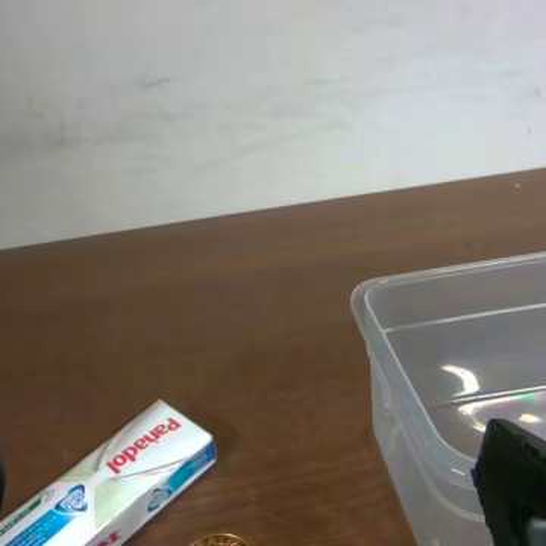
[request] Need depth of the box @ [116, 490] from the camera.
[reply] From where the picture was taken, the box @ [116, 490] is about 10.0 inches away.
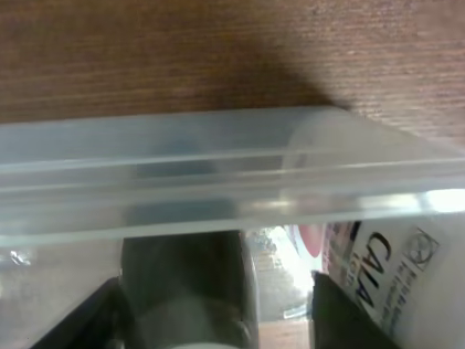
[request] Need depth of the white bottle @ [450, 275] from the camera.
[reply] From where the picture was taken, the white bottle @ [450, 275] is about 2.4 inches away.
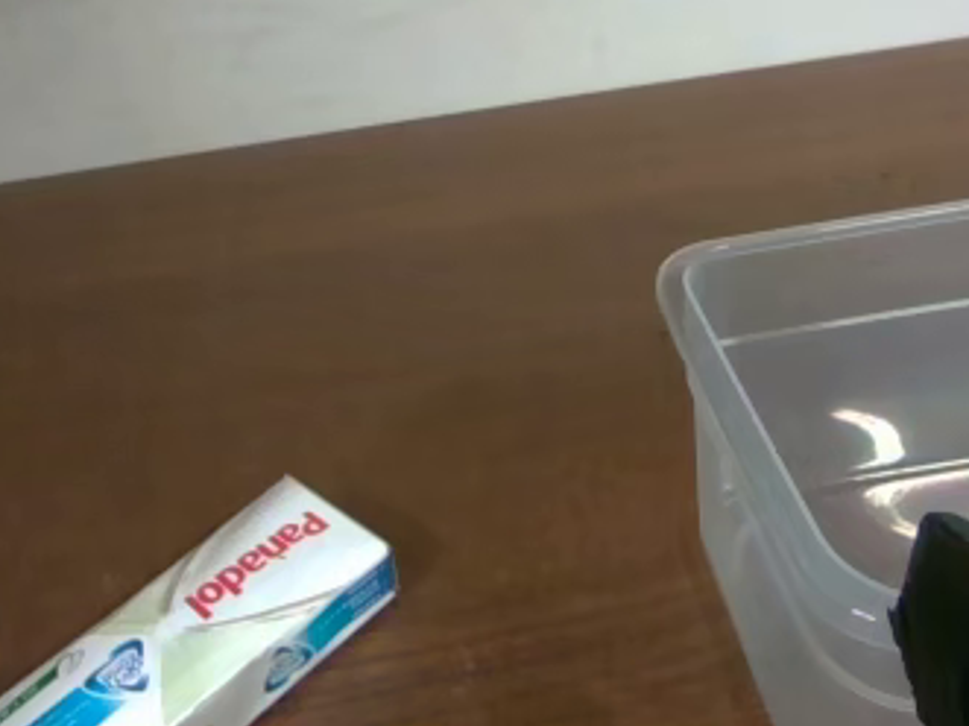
[request] Need depth of the box @ [203, 651] from the camera.
[reply] From where the picture was taken, the box @ [203, 651] is about 10.0 inches away.
